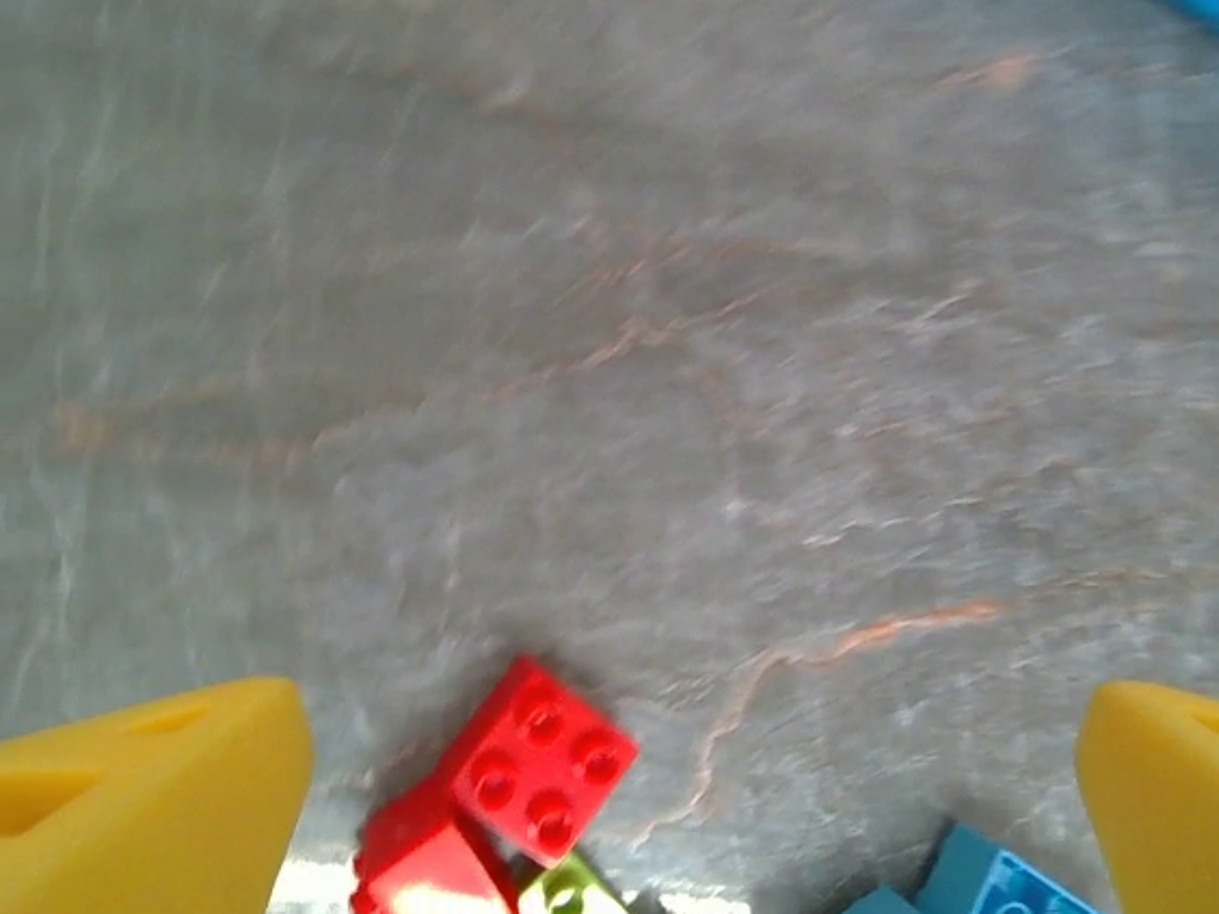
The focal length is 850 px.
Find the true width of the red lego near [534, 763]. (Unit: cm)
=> Just about 3.4 cm.
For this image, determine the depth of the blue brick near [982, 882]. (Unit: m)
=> The depth is 0.216 m.
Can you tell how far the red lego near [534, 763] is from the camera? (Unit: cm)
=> Depth: 18.6 cm.
